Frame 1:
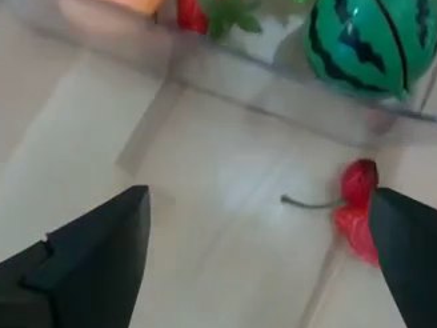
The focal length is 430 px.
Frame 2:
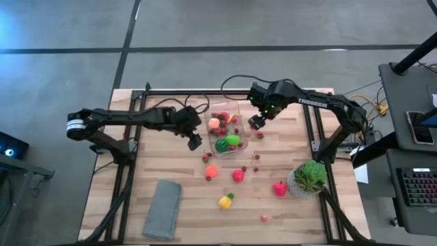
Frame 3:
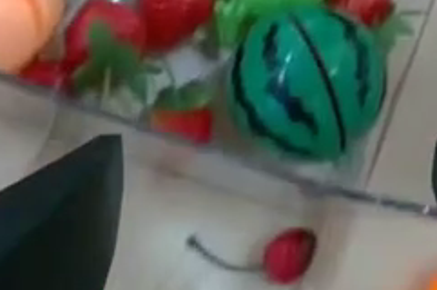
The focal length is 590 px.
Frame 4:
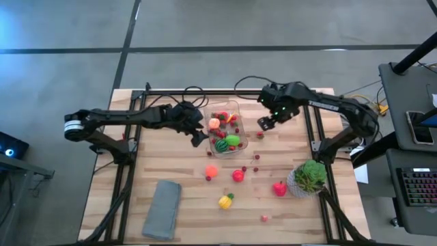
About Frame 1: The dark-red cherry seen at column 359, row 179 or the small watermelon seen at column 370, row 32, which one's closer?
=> The small watermelon
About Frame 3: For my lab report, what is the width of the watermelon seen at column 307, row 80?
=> Around 2.2 inches
